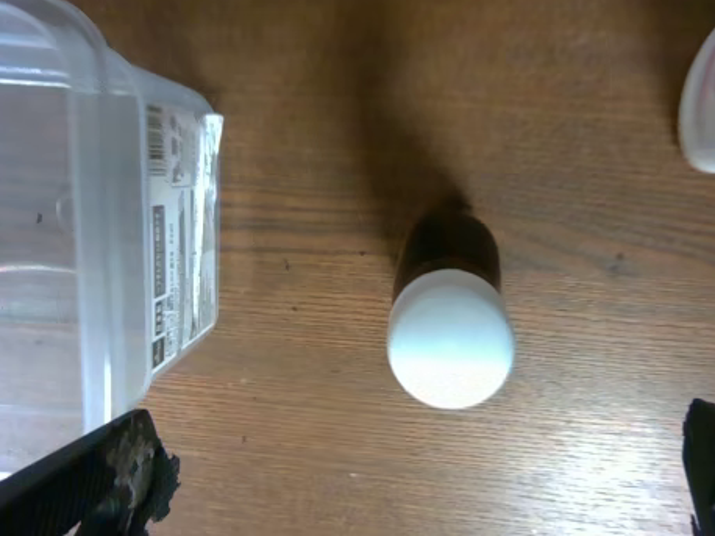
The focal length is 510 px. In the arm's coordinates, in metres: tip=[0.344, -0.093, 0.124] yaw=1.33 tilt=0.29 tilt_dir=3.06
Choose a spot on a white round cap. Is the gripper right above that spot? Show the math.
White round cap: at (453, 343)
Going straight down, the gripper lands at: (405, 392)
Gap right in the picture ≈ 0.011 m
Gap up in the picture ≈ 0.012 m
Picture right, in the arm's axes = (cos(yaw), sin(yaw)) = (cos(1.33), sin(1.33)) = (0.238, 0.971)
Picture up, in the arm's axes = (-sin(yaw), cos(yaw)) = (-0.971, 0.238)
Move = gap right · picture right + gap up · picture up = 0.011 · (0.238, 0.971) + 0.012 · (-0.971, 0.238) = (-0.009, 0.014) m
Target = tip + move = (0.344, -0.093) + (-0.009, 0.014) = (0.335, -0.079) m
Length of the move = √((-0.009)² + 0.014²) = 0.017 m
Lined up (within 0.02 m)? 0.017 < 0.02, so yes
